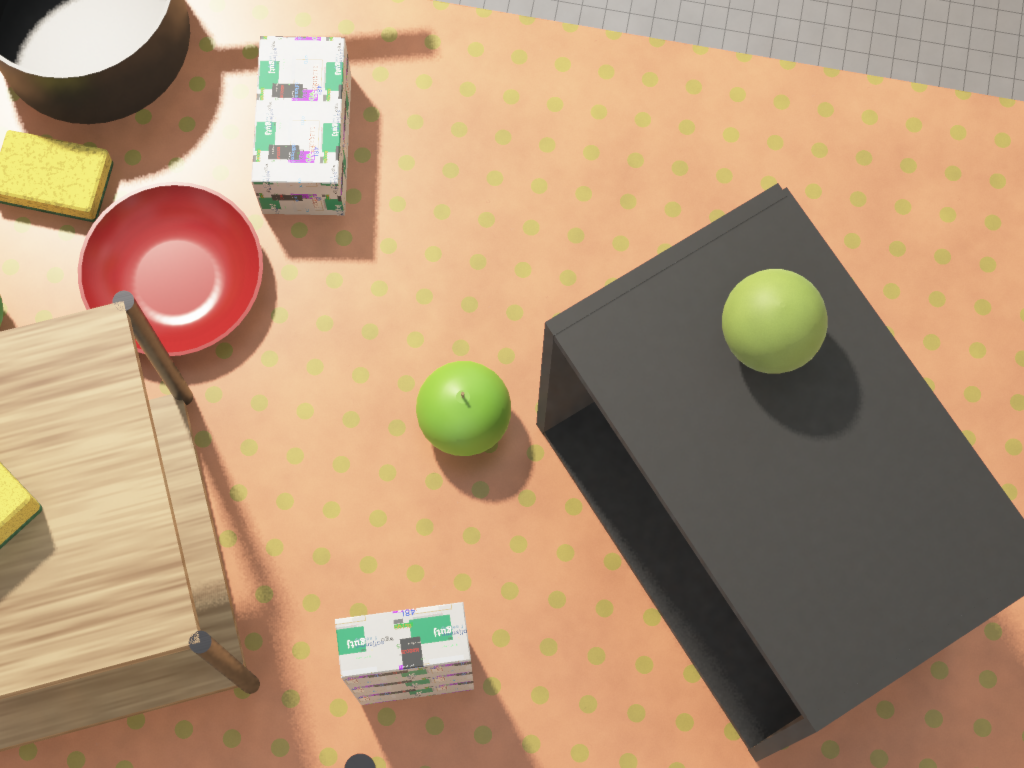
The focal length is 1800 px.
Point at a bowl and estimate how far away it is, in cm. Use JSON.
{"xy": [175, 262], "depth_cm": 146.8}
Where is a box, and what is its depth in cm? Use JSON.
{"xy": [405, 653], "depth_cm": 120.4}
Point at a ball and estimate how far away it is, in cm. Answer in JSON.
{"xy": [774, 321], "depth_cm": 111.2}
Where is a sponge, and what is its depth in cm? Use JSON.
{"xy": [53, 175], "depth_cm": 146.3}
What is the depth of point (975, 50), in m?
2.48
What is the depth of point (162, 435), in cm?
141.7
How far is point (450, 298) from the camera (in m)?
1.47
